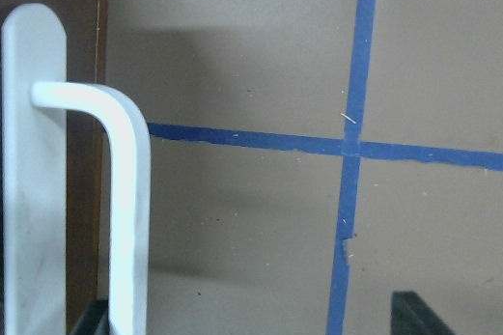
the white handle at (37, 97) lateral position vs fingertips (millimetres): left: 66
